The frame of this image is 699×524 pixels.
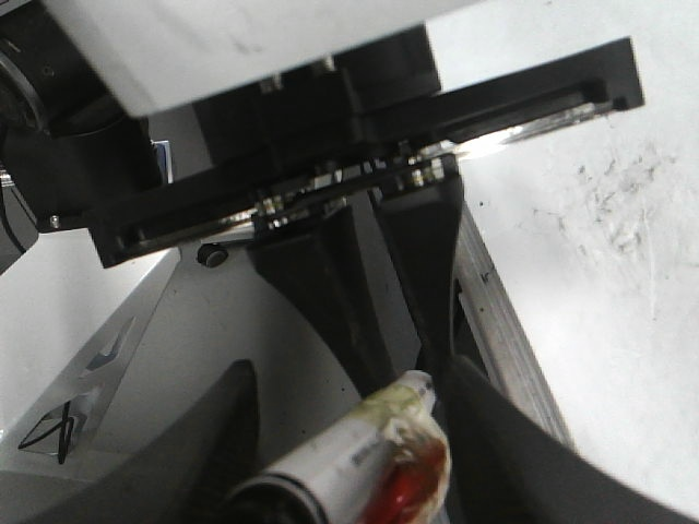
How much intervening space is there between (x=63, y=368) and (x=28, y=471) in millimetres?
115

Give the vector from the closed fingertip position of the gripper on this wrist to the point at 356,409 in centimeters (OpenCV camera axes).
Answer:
(0.0, 0.2, -0.4)

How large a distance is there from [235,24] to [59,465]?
494 millimetres

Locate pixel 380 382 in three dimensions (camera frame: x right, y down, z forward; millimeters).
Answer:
(8, 39, 157)

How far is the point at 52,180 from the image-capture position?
0.37 meters

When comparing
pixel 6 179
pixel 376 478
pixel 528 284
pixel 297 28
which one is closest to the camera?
pixel 297 28

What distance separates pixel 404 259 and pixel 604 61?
7.0cm

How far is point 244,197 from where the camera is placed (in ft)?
0.48

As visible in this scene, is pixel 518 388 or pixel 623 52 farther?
pixel 518 388

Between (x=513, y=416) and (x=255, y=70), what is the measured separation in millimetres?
66

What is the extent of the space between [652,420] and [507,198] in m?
0.12

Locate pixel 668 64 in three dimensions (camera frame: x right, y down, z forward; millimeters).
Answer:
(140, -83, 240)

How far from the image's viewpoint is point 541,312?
249 mm

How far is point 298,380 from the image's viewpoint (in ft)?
2.97

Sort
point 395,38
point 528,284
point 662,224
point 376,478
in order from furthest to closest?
point 528,284 > point 662,224 > point 395,38 > point 376,478

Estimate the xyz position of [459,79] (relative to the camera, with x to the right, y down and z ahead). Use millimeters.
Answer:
(65, -106, 330)

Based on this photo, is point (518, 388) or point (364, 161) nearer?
point (364, 161)

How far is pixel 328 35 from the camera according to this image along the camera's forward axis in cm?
7.2

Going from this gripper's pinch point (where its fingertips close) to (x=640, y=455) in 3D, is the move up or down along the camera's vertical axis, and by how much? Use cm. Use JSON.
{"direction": "down", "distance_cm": 4.6}

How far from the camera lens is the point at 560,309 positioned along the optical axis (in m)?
0.24

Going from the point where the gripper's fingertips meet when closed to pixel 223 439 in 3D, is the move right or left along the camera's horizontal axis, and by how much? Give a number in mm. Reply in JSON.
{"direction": "left", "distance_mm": 21}

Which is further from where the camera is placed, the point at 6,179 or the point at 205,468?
the point at 6,179

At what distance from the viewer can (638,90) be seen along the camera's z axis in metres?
0.14

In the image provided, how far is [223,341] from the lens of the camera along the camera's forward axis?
1.11 metres

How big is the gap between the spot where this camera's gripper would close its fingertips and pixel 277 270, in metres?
0.04

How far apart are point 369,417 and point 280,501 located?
0.03m

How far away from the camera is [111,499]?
0.07 m
